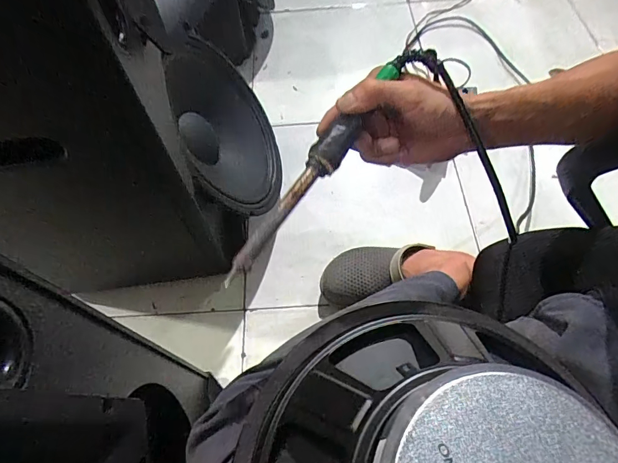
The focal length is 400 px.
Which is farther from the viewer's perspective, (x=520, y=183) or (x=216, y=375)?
(x=520, y=183)

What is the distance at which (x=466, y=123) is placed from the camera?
1.076 feet

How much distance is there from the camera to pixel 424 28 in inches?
37.34

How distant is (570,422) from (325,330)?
17.9 centimetres

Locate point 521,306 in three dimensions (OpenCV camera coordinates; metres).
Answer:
(0.273, 0.096, 0.510)

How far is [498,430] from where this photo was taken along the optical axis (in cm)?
19.9

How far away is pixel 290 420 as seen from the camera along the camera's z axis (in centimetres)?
29.0

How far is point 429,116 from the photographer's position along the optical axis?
12.15 inches

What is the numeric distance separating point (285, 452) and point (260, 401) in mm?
41

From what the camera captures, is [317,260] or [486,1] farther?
[486,1]

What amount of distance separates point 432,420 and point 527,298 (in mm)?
379

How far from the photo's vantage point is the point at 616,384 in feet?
1.072

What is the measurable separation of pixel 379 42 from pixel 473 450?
111.9cm

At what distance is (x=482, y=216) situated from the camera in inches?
29.36

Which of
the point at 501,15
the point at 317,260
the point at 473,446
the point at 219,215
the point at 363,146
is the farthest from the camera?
the point at 501,15

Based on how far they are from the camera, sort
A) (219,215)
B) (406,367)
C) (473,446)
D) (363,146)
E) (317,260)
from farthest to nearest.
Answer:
1. (317,260)
2. (219,215)
3. (363,146)
4. (406,367)
5. (473,446)

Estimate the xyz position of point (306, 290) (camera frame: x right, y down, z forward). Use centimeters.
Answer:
(-0.5, 9.9, 66.5)

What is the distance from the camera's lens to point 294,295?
656 millimetres

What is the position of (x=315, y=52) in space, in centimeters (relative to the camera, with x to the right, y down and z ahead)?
(1.5, -44.2, 98.3)

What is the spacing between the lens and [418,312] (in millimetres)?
340

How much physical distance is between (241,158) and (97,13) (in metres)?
0.371

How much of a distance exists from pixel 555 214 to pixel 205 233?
63.1 centimetres

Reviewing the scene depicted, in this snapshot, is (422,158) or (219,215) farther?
(219,215)
